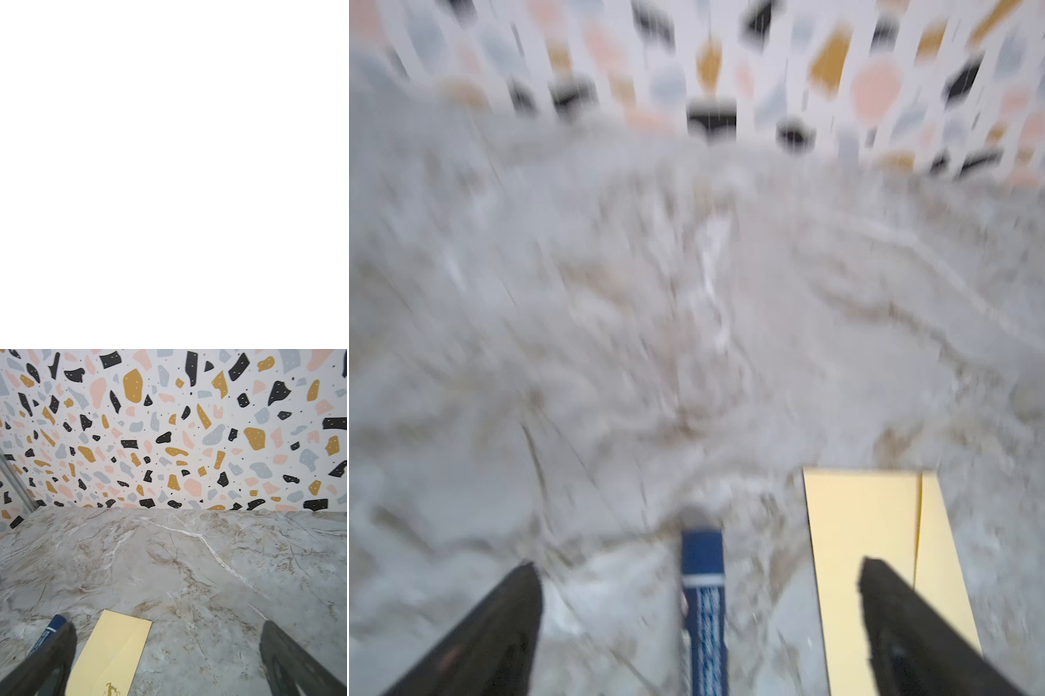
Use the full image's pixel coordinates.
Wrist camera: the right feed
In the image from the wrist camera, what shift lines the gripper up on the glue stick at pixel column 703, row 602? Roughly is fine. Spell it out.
Right: zero centimetres; down: twelve centimetres
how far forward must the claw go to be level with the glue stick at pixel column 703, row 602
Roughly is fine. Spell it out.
Eight centimetres
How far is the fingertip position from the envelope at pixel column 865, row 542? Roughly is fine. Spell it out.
Twenty-two centimetres
